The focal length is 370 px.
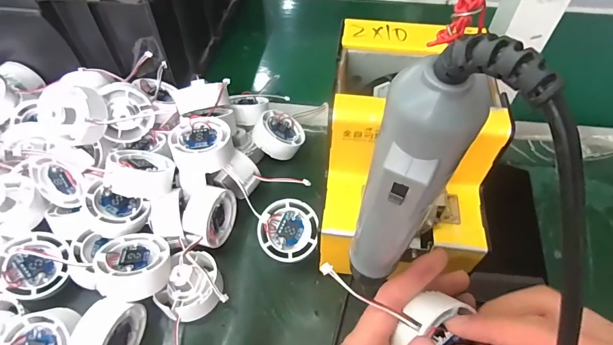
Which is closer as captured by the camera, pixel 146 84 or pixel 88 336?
pixel 88 336

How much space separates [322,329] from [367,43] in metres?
0.242

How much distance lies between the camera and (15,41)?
0.453 meters

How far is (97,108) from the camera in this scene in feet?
1.089

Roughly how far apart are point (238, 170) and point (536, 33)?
29.6 centimetres

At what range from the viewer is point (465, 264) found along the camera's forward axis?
0.902 ft

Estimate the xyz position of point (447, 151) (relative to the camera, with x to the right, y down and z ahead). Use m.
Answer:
(0.047, -0.007, 0.124)

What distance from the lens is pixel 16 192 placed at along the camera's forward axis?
1.111 feet

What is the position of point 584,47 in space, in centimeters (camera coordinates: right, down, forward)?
(72.0, -32.3, 95.1)

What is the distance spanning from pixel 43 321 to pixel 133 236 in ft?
0.272

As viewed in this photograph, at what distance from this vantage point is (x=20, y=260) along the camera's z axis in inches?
12.23

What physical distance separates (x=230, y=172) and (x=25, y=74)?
0.305m

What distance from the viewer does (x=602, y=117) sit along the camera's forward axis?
40.17 inches

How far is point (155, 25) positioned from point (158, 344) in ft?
0.995

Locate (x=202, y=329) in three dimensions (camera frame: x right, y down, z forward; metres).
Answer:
(-0.085, 0.129, 0.307)

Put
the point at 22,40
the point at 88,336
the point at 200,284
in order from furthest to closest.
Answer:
the point at 22,40, the point at 200,284, the point at 88,336

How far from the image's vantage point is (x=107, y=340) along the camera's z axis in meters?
0.262

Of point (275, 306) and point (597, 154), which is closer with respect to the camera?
point (275, 306)

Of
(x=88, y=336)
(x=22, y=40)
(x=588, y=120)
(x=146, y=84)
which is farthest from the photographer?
(x=588, y=120)

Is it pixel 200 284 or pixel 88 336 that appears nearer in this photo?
pixel 88 336

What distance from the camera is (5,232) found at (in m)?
0.329

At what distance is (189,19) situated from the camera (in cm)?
48.0
